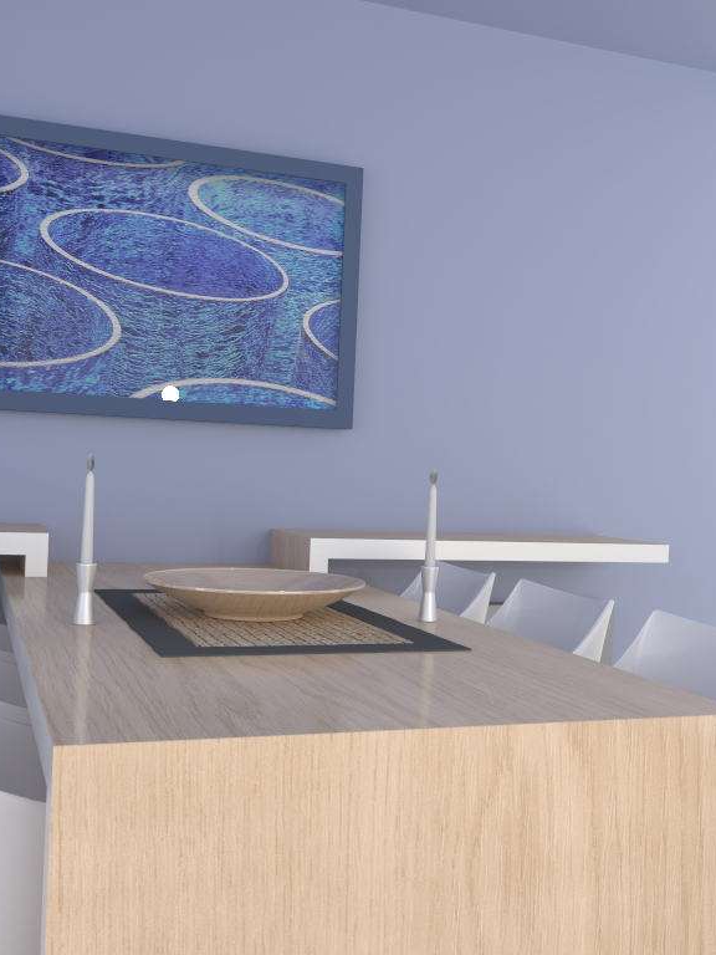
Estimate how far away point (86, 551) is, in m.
2.220
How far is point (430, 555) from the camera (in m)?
2.490
